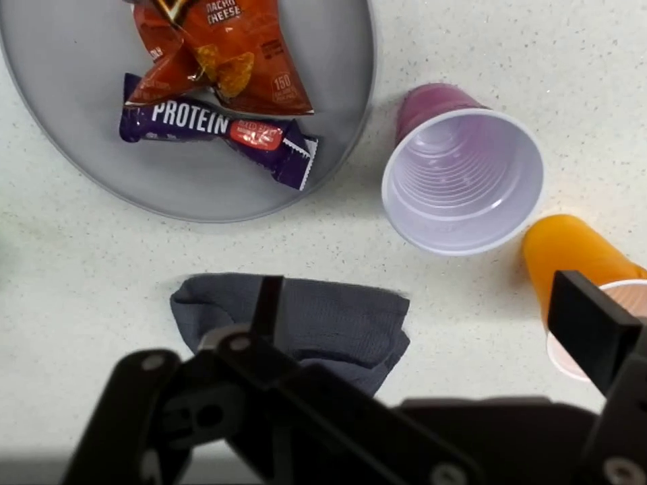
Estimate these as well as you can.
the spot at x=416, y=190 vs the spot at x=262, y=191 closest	spot at x=416, y=190
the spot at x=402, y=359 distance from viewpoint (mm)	515
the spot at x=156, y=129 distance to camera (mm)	360
